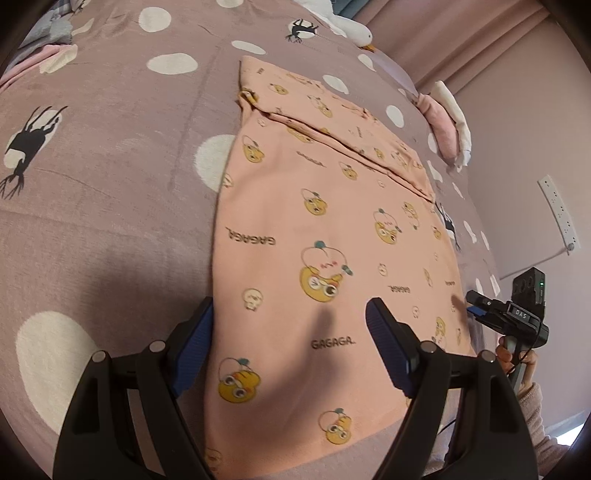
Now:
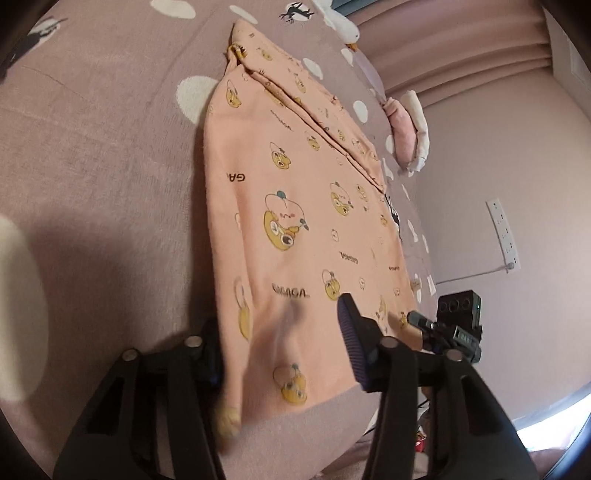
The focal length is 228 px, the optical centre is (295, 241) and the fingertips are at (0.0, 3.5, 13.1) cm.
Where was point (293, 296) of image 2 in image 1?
[340, 344]
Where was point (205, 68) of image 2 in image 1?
[219, 124]
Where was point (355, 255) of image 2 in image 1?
[406, 284]
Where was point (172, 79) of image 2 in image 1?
[188, 150]
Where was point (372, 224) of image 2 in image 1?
[425, 241]
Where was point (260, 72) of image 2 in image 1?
[278, 111]
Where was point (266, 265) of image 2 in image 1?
[309, 324]
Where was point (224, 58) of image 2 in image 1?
[237, 107]
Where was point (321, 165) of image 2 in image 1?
[362, 195]
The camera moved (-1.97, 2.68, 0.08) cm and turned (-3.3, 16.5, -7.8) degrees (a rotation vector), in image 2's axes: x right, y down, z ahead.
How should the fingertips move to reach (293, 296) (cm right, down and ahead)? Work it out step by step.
Match in image 1: (340, 344)
Lens distortion: too large to triangulate
Depth ~ 14.2 cm
Right of the camera = (x - centre x) * depth / focal length = (293 - 295) * 14.2 / 228 = -0.1 cm
Down from the camera = (y - centre y) * depth / focal length = (296 - 241) * 14.2 / 228 = 3.4 cm
From the fingertips = (right, down, depth) - fingertips = (-0.1, 3.4, 14.2) - (0.0, 3.5, 13.1) = (-0.1, -0.1, 1.1) cm
Between the fingers? maybe
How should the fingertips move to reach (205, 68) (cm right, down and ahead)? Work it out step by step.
Match in image 1: (219, 124)
Lens distortion: too large to triangulate
Depth ~ 14.4 cm
Right of the camera ~ -7.9 cm
Down from the camera ~ -15.2 cm
From the fingertips = (right, down, depth) - fingertips = (-7.9, -15.2, 14.4) - (0.0, 3.5, 13.1) = (-7.9, -18.7, 1.3) cm
Between the fingers? no
